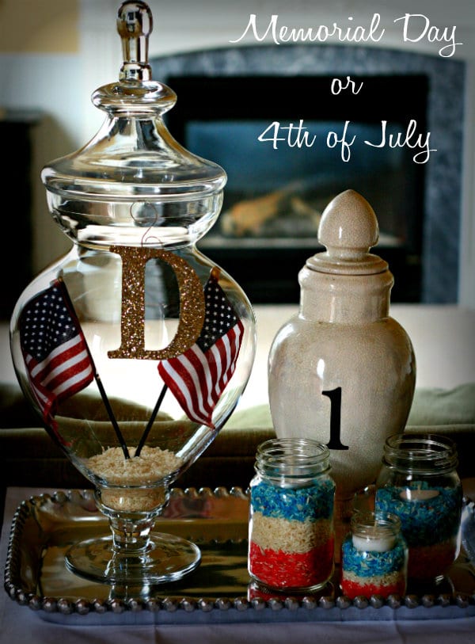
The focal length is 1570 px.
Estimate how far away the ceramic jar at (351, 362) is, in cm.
159.8
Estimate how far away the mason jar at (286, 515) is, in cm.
148.5
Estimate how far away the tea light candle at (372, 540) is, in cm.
144.6
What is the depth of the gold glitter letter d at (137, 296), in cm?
151.5
